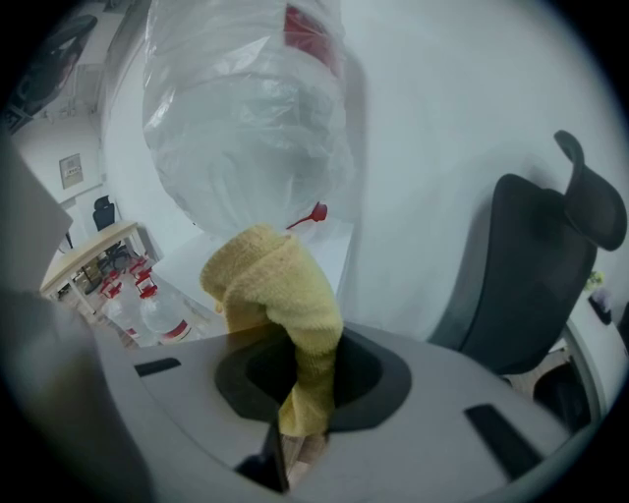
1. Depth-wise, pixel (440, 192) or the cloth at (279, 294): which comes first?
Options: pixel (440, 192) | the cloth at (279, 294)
the cloth at (279, 294)
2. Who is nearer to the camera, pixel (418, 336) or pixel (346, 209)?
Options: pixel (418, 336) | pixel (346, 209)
pixel (346, 209)
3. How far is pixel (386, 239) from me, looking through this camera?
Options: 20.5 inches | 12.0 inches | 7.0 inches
12.0 inches
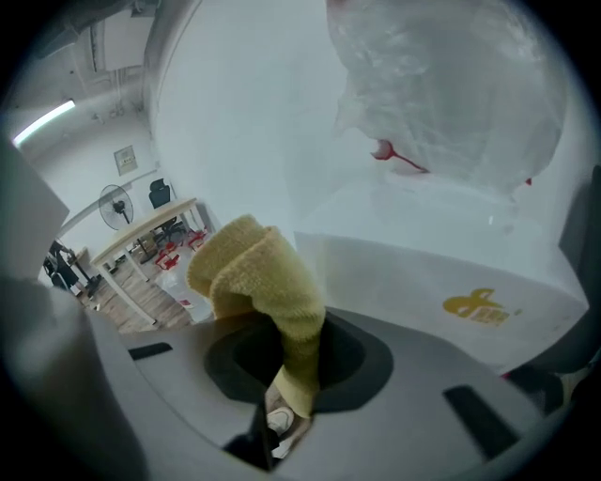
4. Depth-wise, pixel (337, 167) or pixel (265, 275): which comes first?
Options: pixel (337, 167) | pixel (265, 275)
pixel (265, 275)
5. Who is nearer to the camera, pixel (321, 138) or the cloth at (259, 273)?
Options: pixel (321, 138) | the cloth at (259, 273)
the cloth at (259, 273)
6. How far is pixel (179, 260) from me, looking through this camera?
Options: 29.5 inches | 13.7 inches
29.5 inches
